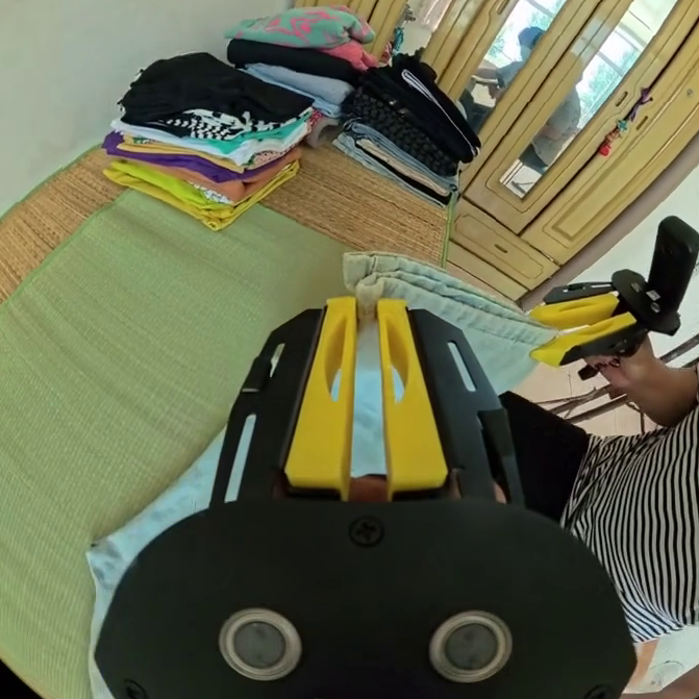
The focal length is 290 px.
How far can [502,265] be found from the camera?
171.9 cm

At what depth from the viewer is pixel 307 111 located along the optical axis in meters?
0.591

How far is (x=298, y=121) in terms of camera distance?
0.588m

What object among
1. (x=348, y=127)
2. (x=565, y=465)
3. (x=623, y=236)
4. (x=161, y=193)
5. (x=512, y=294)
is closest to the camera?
(x=565, y=465)

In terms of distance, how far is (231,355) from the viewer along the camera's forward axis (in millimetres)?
501

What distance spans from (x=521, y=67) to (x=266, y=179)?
1295 millimetres

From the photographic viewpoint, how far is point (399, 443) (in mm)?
72

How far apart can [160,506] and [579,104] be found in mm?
1977

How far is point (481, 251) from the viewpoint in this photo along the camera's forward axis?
1.678 meters

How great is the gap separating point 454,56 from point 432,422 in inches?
60.54

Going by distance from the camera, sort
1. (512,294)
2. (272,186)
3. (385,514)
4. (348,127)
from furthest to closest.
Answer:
(512,294), (348,127), (272,186), (385,514)

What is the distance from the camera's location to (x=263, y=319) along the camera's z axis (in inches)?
21.62

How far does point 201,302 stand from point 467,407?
1.822ft

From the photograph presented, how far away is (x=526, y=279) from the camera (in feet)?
5.742

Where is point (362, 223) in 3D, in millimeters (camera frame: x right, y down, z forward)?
(33, -347, 758)

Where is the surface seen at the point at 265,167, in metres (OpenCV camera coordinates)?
(-0.207, -0.423, 0.590)

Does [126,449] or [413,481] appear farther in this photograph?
[126,449]

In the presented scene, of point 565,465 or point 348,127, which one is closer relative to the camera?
point 565,465

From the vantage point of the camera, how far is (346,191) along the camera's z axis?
0.804 metres

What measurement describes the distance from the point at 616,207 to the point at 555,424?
153.8 cm

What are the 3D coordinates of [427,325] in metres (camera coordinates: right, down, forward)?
(0.029, -0.008, 0.104)

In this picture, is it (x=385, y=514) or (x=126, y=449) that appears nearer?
(x=385, y=514)

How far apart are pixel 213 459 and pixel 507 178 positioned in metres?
1.704
